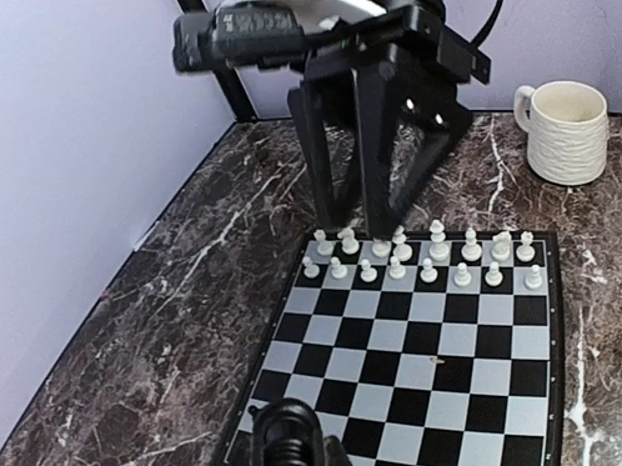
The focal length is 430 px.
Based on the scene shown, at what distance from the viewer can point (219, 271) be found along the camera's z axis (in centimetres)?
52.3

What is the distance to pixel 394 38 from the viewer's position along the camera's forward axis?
0.178 m

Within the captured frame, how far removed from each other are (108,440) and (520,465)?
400 millimetres

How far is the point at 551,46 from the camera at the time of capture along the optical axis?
0.520 metres

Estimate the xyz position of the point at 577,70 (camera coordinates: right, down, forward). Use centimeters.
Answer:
(40.3, -23.8, 52.7)

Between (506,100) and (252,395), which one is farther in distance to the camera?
(506,100)

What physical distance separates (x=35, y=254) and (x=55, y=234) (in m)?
0.042

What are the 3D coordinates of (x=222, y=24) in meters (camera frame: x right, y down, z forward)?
(-0.033, -0.081, 0.151)

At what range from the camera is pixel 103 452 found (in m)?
0.382

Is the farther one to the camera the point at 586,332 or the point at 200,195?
the point at 200,195

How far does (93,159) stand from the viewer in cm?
57.1

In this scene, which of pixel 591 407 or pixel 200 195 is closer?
pixel 591 407

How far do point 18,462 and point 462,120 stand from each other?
23.23 inches

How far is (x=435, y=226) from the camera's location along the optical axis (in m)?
0.385

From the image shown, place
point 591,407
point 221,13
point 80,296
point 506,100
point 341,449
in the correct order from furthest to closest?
point 506,100 → point 80,296 → point 591,407 → point 221,13 → point 341,449

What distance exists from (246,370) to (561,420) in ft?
0.960

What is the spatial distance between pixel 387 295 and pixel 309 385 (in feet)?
0.366

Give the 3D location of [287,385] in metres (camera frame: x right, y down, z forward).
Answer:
(-0.019, 0.136, 0.367)

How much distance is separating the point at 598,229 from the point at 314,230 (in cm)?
32.9

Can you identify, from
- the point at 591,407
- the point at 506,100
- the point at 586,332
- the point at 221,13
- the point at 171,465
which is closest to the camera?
the point at 221,13

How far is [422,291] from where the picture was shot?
1.280ft

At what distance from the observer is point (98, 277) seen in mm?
590

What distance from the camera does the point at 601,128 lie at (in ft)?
1.242
